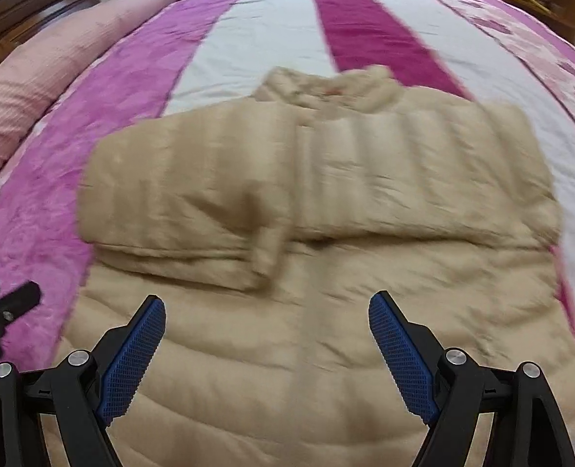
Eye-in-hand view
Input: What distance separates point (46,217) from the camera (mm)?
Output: 336 mm.
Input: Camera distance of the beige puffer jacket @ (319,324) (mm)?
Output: Looks like 188 mm.
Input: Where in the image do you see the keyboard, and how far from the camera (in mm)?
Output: I'd need a view that shows the keyboard, and this one doesn't.
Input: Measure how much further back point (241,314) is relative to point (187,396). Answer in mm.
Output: The gap is 33 mm.
